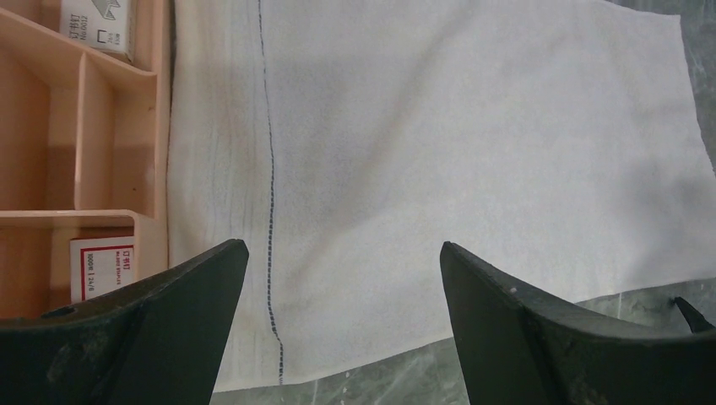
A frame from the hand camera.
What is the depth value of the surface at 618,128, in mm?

That's 384 mm.

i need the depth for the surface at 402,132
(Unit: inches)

I'd estimate 11.6 in.

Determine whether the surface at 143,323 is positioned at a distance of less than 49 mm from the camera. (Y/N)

N

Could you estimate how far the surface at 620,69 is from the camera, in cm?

Close to 39.5 cm.

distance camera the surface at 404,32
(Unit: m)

About 0.306 m.

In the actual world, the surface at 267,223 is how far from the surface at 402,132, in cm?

About 12.9 cm apart.

